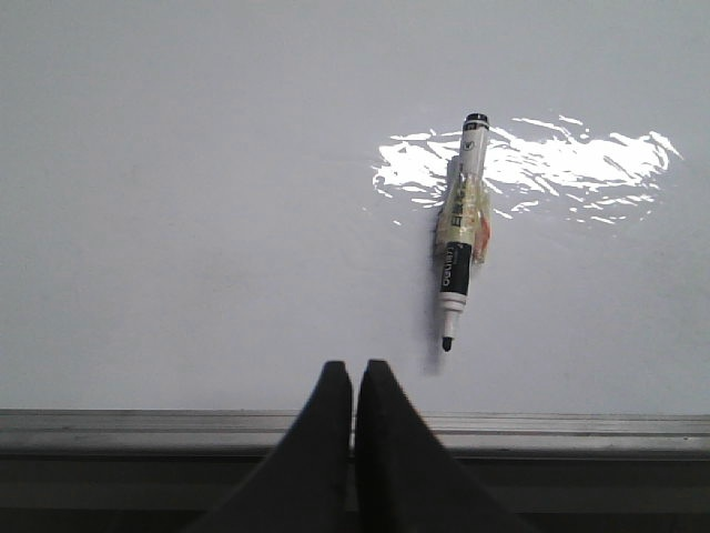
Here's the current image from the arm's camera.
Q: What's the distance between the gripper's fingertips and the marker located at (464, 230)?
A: roughly 19.1 centimeters
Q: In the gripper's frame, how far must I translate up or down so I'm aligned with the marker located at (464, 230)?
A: down by 2.4 centimeters
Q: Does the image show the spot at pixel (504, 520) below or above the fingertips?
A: below
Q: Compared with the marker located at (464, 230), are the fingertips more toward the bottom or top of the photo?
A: bottom
